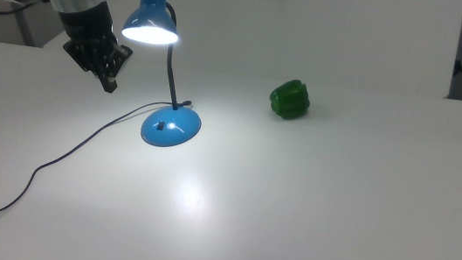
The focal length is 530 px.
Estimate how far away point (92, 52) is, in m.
0.861
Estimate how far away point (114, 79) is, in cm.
91.6
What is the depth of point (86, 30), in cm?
81.3
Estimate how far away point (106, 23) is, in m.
0.832
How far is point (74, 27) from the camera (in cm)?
81.2
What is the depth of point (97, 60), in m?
0.872
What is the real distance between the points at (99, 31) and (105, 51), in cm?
4.1
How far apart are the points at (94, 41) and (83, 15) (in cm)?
6.2
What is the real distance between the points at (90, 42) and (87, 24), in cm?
5.5
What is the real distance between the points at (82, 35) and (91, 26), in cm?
2.1
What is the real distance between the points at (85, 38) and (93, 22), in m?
0.031
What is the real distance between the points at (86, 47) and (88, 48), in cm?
0.4
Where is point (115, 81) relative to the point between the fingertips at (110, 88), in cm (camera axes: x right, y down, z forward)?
1.2, -1.2, -1.6
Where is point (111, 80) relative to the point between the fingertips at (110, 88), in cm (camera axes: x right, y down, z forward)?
0.7, -1.5, -2.8
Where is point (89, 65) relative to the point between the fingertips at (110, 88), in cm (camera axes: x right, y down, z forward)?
-2.6, -3.9, -4.4
